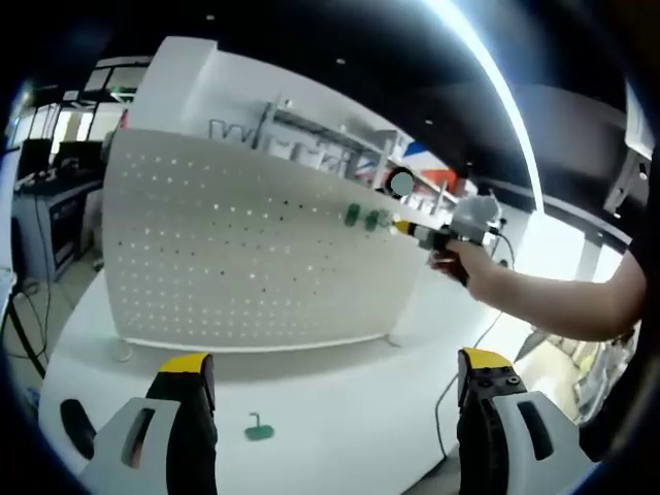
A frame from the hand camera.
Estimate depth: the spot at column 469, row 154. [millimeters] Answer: 3101 mm
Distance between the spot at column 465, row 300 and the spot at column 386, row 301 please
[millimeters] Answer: 1030 mm
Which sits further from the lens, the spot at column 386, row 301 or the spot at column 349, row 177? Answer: the spot at column 349, row 177
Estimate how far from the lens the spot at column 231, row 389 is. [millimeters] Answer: 293 mm
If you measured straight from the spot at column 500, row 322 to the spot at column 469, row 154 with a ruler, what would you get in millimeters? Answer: 3341 mm
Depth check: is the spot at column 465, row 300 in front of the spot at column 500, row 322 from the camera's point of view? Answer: nope
